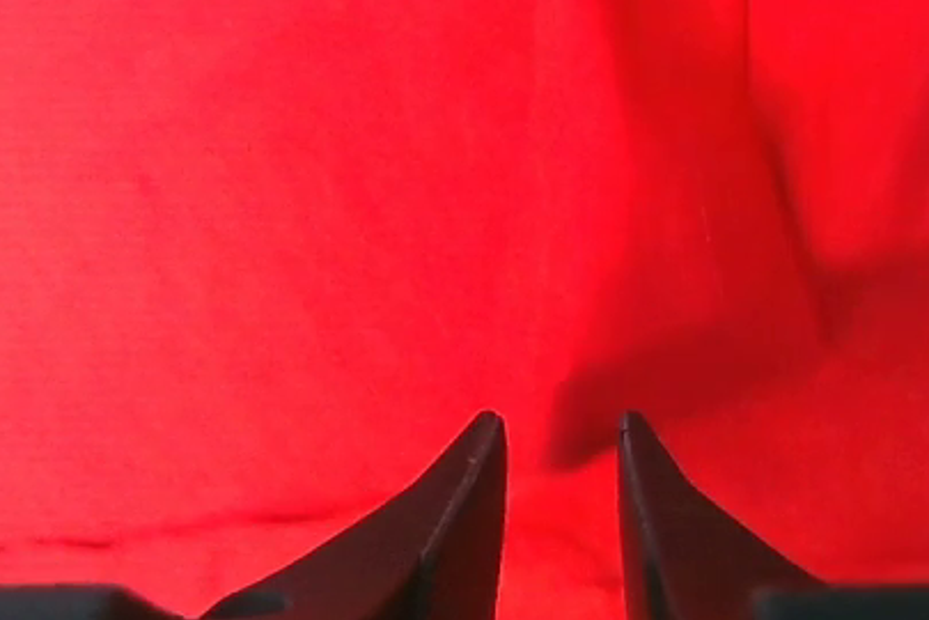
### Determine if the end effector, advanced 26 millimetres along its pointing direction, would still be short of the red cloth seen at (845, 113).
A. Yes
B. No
A

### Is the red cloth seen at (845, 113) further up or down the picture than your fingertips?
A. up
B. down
A

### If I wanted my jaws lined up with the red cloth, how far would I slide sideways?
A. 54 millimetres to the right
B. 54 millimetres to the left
A

